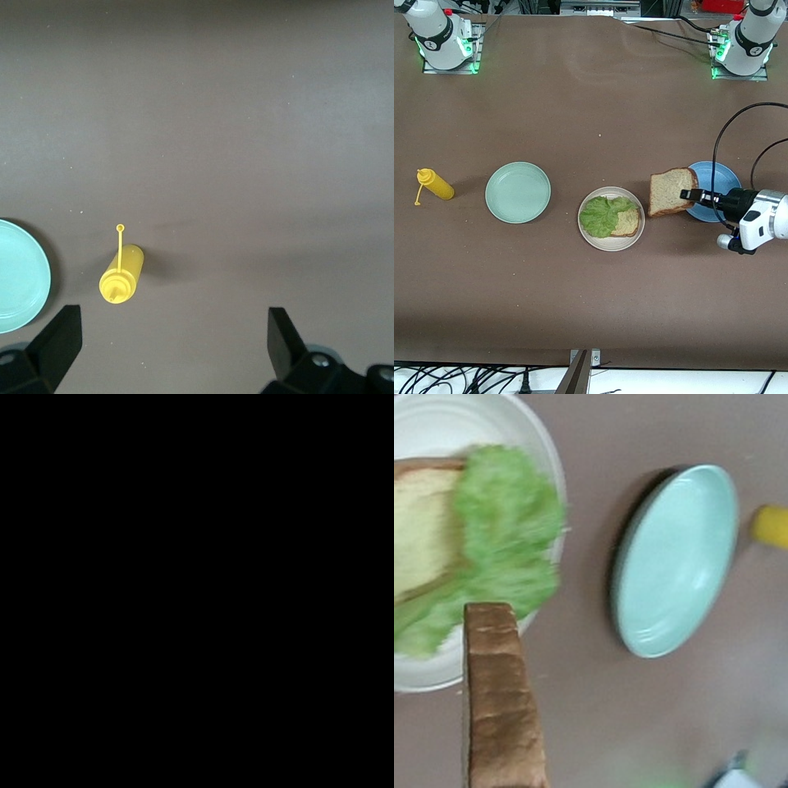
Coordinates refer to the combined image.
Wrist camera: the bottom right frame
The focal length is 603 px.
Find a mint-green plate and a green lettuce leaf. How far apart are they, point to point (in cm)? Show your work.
Mint-green plate: pixel (673, 559), depth ~ 64.2 cm
Green lettuce leaf: pixel (503, 529), depth ~ 40.3 cm
Difference in the image plane ~ 16.6 cm
Depth difference = 64.2 - 40.3 = 23.9 cm
Straight-line distance = sqrt(difference in the image plane**2 + depth difference**2) = sqrt(16.6**2 + 23.9**2) = 29.1 cm
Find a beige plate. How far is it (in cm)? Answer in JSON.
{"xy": [404, 410], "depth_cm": 33.4}
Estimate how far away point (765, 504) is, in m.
0.782
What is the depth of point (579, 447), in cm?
47.7
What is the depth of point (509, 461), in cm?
38.9
